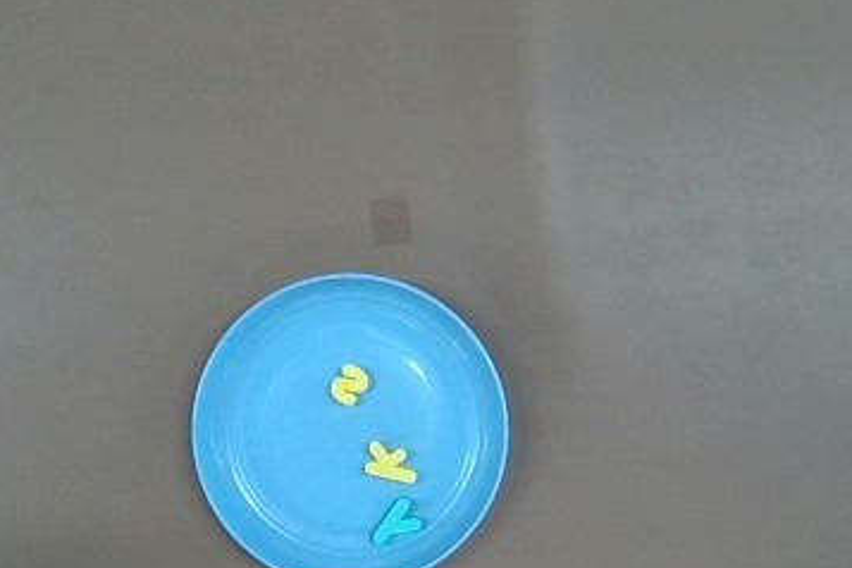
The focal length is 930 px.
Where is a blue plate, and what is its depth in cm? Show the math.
Position in the image: (289, 423)
Opposite edges: (192, 431), (507, 431)
Size in pixels = 507 - 192 = 315 px
True size ~ 19.8 cm
Depth = focal length * true size / size in pixels = 930 * 19.8 / 315 = 58.5 cm
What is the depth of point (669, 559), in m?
0.599
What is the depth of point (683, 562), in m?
0.599
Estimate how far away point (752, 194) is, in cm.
58.3
